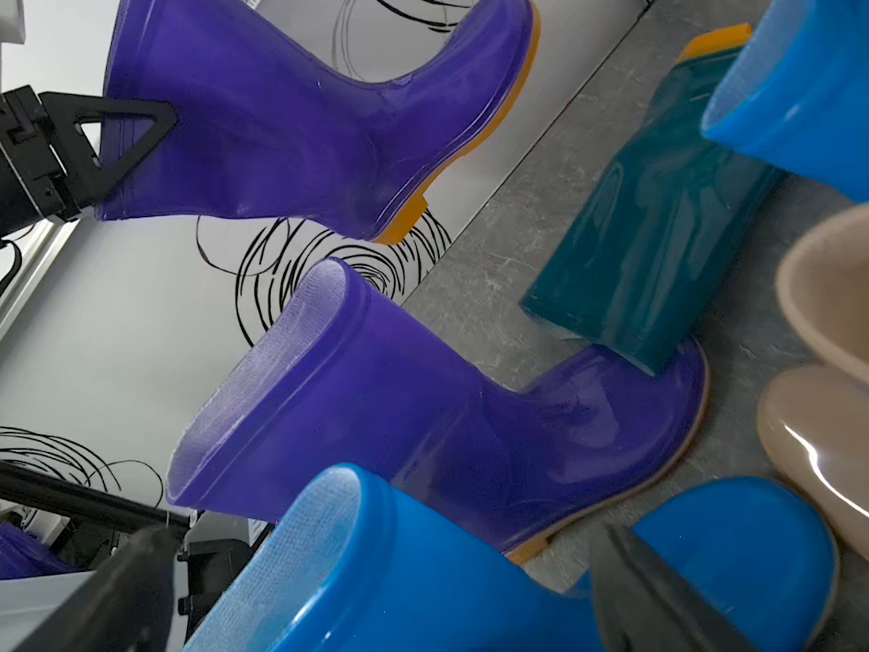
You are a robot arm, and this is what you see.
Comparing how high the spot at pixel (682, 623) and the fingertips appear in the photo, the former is lower.
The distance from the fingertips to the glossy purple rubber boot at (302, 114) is 34.0 cm.
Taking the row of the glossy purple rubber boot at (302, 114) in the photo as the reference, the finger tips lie below it.
